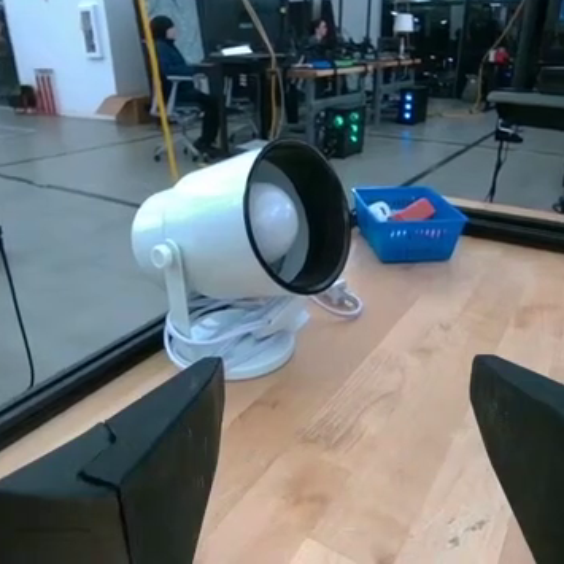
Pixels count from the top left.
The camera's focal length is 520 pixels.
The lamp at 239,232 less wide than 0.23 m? Yep.
